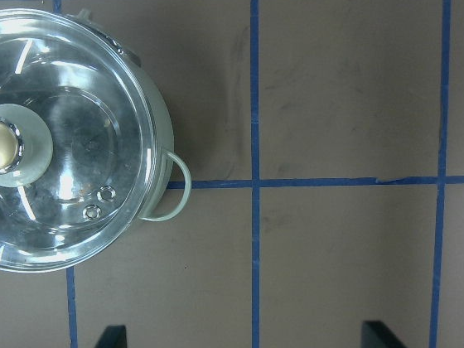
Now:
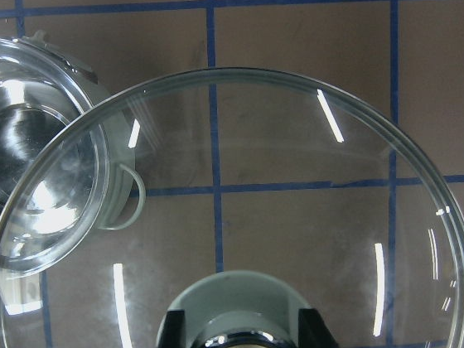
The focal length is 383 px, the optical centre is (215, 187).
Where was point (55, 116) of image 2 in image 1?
[94, 101]
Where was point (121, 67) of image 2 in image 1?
[161, 53]
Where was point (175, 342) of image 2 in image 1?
on the gripper
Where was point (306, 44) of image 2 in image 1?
[354, 32]
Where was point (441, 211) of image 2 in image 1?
out of view
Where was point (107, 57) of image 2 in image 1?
[147, 42]
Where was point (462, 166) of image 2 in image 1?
out of view
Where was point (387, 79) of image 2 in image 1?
[437, 71]
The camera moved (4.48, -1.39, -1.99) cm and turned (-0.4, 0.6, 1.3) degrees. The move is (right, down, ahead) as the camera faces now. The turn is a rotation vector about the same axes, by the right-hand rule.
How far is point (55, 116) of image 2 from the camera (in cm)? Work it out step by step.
In image 1: (94, 101)
Lens distortion: small
With the camera's turn undone = (94, 101) rotated by (0.4, -0.6, -1.3) degrees = (87, 101)
Disparity in x = 87 − 55 = 32 px
Pixels from centre = 87 − 215 = -128 px
Depth = (focal length × move right − pixels from centre × move ahead) / disparity = (383 × 4.48 − (-128) × (-1.99)) / 32 = (1715.84 − 254.72) / 32 = 1461.12 / 32 = 45.7 cm
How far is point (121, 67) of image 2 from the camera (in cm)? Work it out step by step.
In image 1: (161, 53)
Lens distortion: small
With the camera's turn undone = (161, 53) rotated by (0.4, -0.6, -1.3) degrees = (154, 51)
Disparity in x = 154 − 121 = 33 px
Pixels from centre = 154 − 215 = -61 px
Depth = (focal length × move right − pixels from centre × move ahead) / disparity = (383 × 4.48 − (-61) × (-1.99)) / 33 = (1715.84 − 121.39) / 33 = 1594.45 / 33 = 48.3 cm
